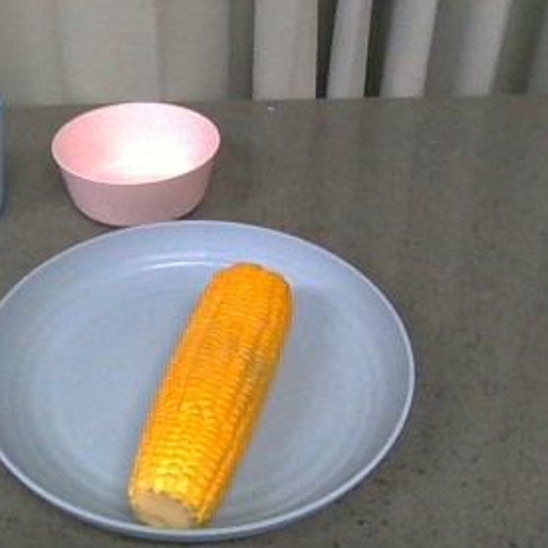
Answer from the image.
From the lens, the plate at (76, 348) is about 43.6 centimetres away.
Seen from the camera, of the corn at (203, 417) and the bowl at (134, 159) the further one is the bowl.
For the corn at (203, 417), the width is 4.7 centimetres.
